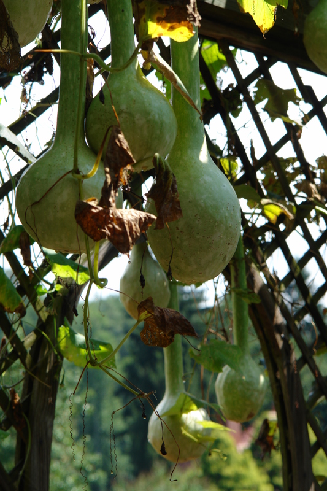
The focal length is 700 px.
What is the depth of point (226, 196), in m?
1.217
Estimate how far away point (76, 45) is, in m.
1.151
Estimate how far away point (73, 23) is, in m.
1.162
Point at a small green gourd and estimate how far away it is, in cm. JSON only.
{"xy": [195, 189], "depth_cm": 120.3}
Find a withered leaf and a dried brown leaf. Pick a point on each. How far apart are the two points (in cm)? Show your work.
Withered leaf: at (116, 166), depth ≈ 103.4 cm
Dried brown leaf: at (112, 224), depth ≈ 102.2 cm
Difference in the image plane ≈ 8.6 cm
Depth difference = 103.4 − 102.2 = 1.2 cm
Total distance = √(difference in the image plane² + depth difference²) = √(8.6² + 1.2²) = 8.7 cm
